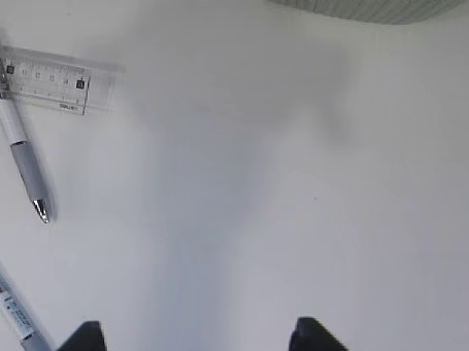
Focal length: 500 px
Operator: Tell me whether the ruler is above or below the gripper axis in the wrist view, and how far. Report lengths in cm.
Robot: up: 2.5 cm
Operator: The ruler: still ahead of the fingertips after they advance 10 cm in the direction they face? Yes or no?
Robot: yes
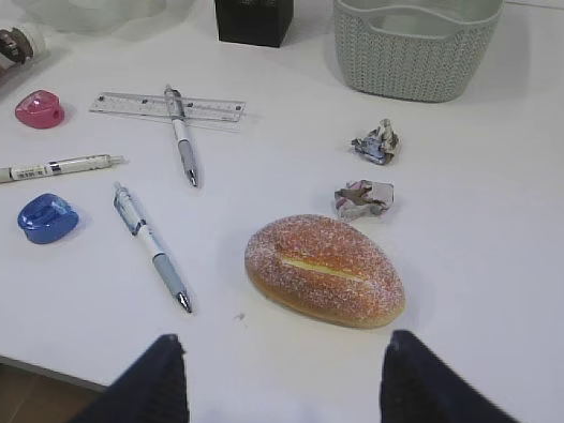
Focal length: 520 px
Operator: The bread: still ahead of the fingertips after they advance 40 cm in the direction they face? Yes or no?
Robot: no
